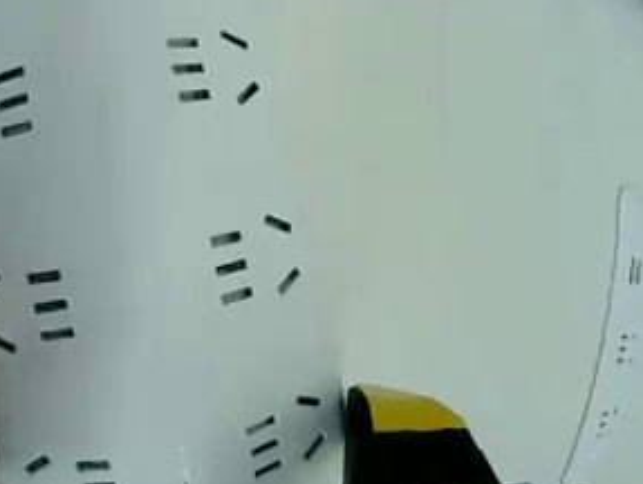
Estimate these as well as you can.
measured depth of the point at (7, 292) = 8 cm
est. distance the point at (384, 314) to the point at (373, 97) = 7 cm
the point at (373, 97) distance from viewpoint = 15 cm
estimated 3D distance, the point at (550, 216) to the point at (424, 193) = 7 cm
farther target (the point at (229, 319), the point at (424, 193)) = the point at (424, 193)
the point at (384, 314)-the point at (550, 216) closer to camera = the point at (384, 314)
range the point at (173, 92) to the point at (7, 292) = 6 cm
